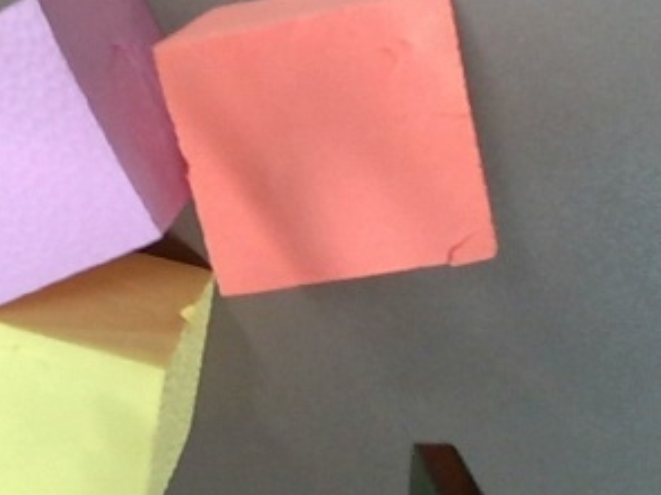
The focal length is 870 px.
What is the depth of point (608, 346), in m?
0.246
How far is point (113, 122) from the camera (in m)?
0.197
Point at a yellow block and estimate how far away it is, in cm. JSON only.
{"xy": [61, 390], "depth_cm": 21.9}
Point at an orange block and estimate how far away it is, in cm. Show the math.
Pixel: (317, 104)
Edges: (190, 166), (468, 107)
Size in pixels = √((468 - 190)² + (166 - 107)²) = 284 px
True size ≈ 6.0 cm
Depth = focal length · true size / size in pixels = 870 · 6.0 / 284 = 18.4 cm
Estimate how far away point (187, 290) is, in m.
0.250
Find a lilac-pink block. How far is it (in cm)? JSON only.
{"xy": [16, 148], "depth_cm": 19.6}
